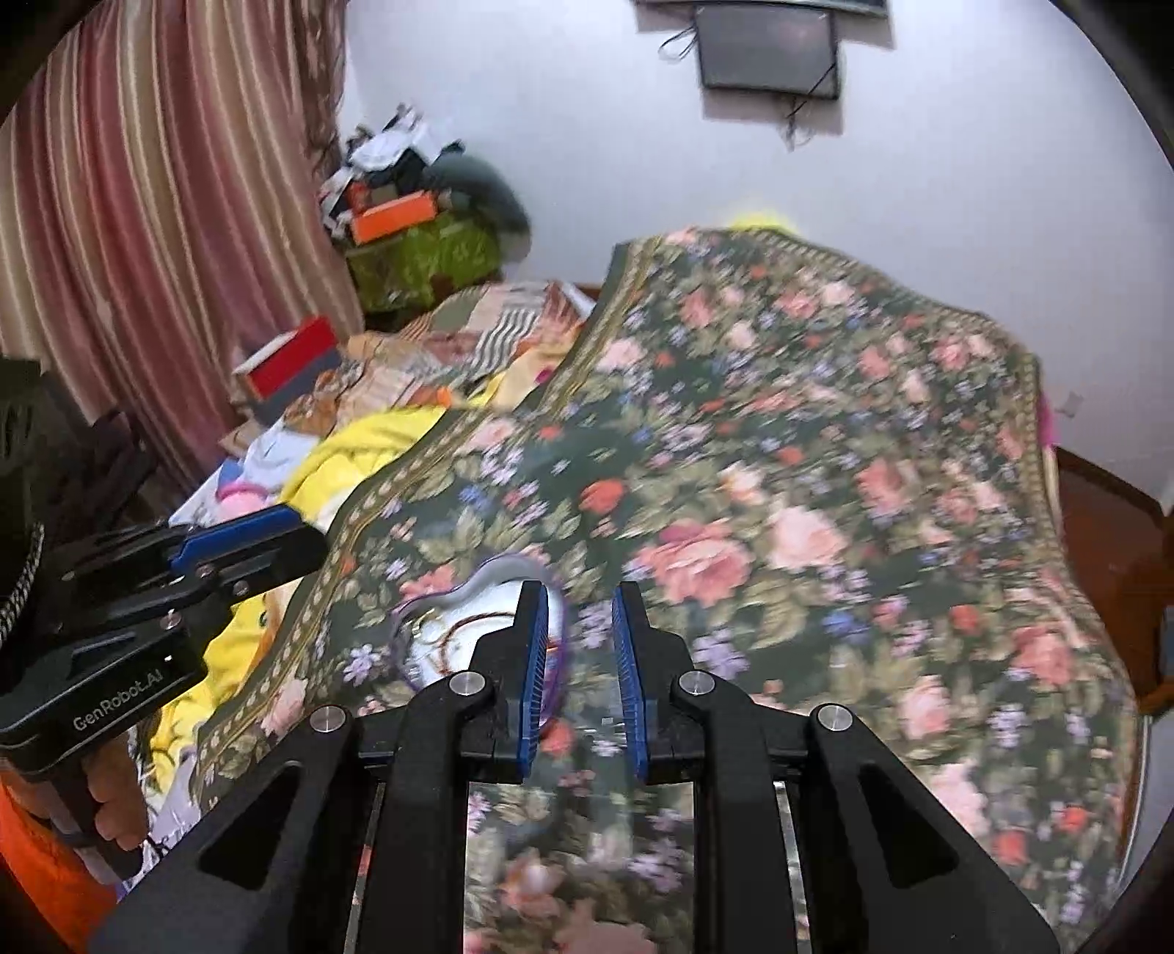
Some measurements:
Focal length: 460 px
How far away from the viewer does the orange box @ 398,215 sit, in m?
1.152 meters
